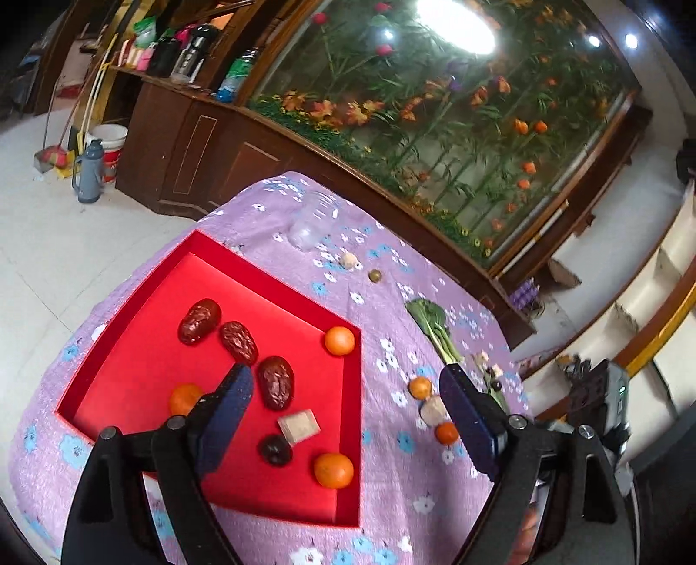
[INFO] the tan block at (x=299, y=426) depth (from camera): 19.5 cm
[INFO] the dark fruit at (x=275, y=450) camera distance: 17.4 cm
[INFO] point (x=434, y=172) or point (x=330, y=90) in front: point (x=330, y=90)
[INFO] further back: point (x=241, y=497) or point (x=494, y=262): point (x=494, y=262)
